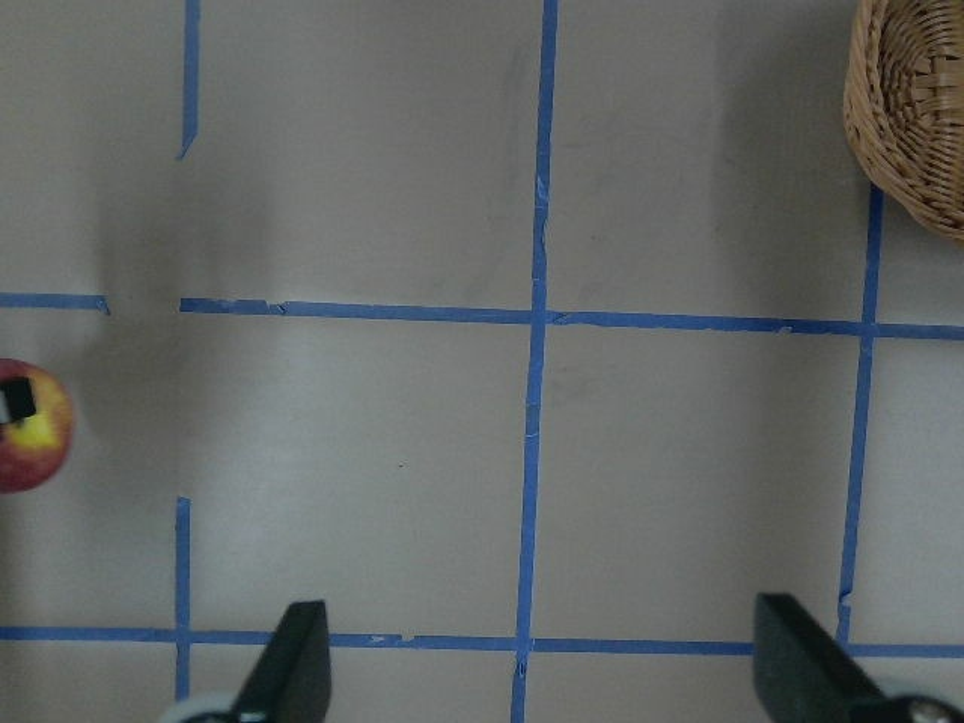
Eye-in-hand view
1. Relative to where the hand is now, is the red apple at (35, 443) left or right?
Left
2. what's the forward distance to the red apple at (35, 443) from the fingertips along the gripper's axis
Report lengths in millimeters.
Roughly 249 millimetres
